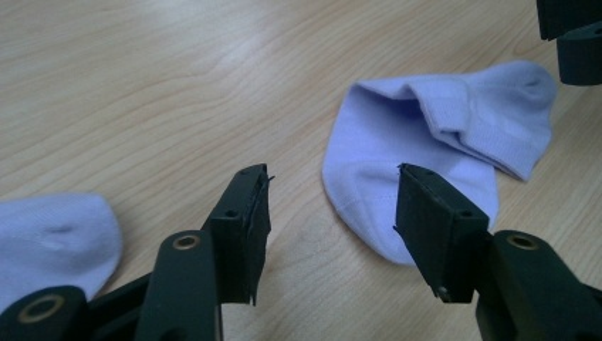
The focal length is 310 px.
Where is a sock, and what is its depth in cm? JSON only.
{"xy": [450, 124], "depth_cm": 13.4}
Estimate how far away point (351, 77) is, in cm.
19.0
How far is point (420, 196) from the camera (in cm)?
8.4
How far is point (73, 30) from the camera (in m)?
0.210
